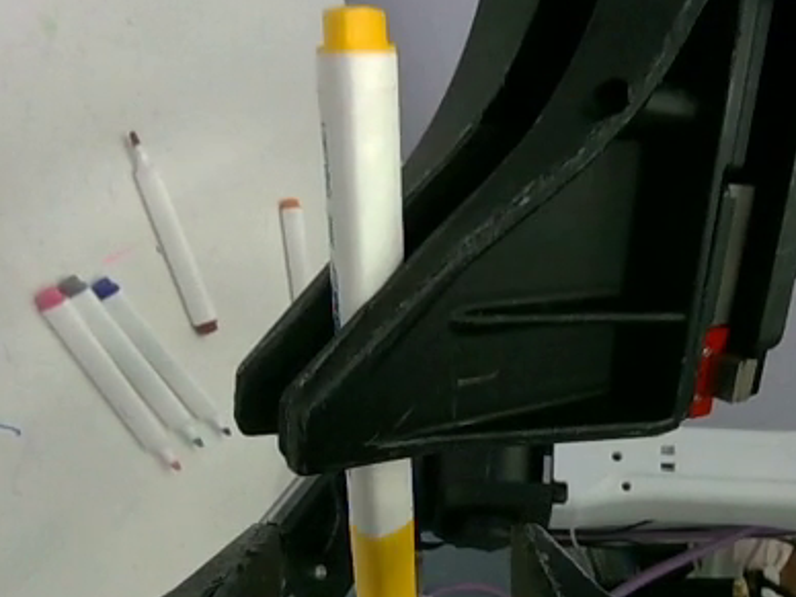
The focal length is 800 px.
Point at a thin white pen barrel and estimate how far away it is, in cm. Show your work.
Location: (132, 362)
Edges: (78, 296), (191, 437)
Size in pixels = sqrt((191 - 78)^2 + (437 - 296)^2) = 181 px
True size ≈ 9.4 cm
Distance = focal length * true size / size in pixels = 800 * 9.4 / 181 = 41.5 cm
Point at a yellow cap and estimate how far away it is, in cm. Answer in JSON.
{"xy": [353, 29], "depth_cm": 12.0}
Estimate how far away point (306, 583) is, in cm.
49.3
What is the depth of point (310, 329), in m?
0.15
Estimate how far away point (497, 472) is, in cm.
46.8
